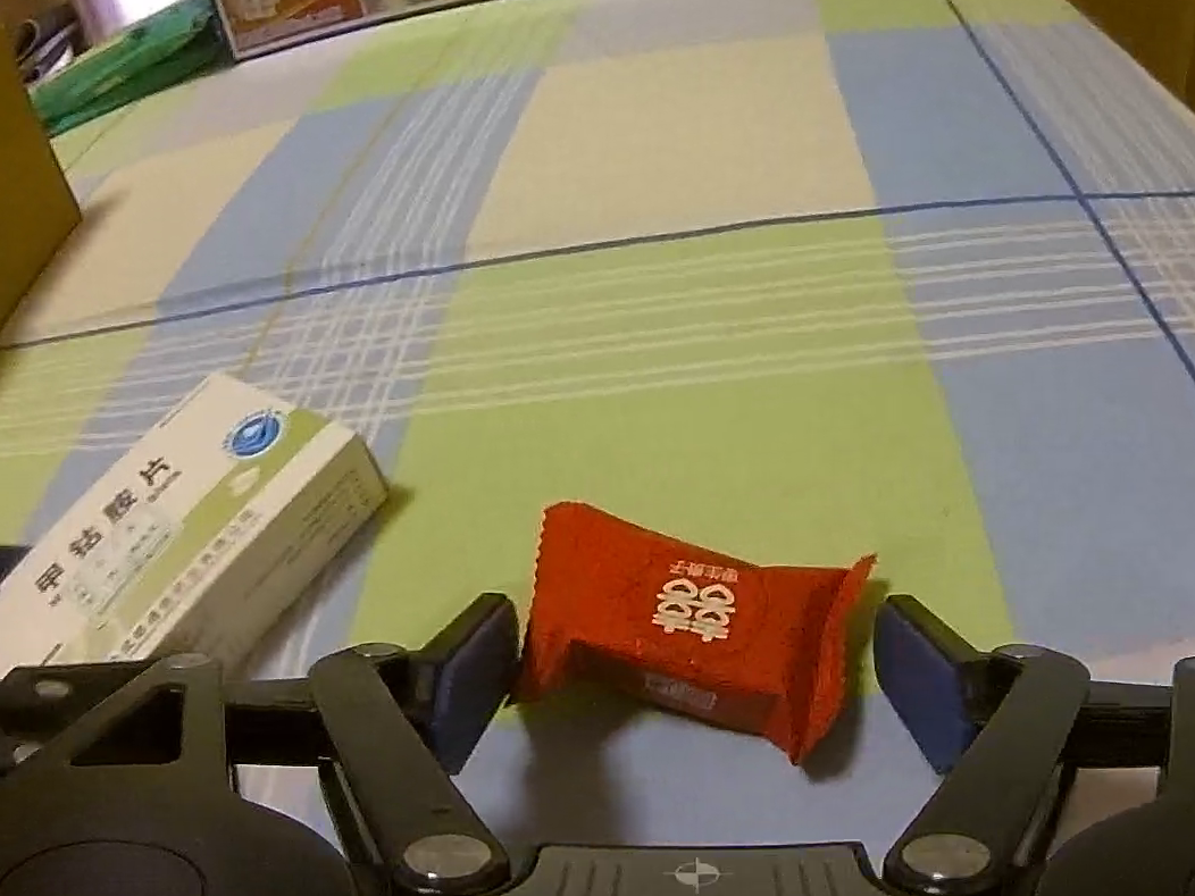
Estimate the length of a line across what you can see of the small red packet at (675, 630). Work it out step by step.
True span ≈ 5.3 cm
Edges: (533, 605), (844, 661)
Apparent span = sqrt((844 - 533)^2 + (661 - 605)^2) = 316 px
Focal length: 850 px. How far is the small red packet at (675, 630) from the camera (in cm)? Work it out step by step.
Depth = focal length * true span / apparent span = 850 * 5.3 / 316 = 14.3 cm
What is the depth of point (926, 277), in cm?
25.7
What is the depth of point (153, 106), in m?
0.515
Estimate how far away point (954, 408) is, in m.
0.216
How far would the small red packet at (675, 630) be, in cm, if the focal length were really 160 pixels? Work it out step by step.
Depth = focal length * true span / apparent span = 160 * 5.3 / 316 = 2.7 cm
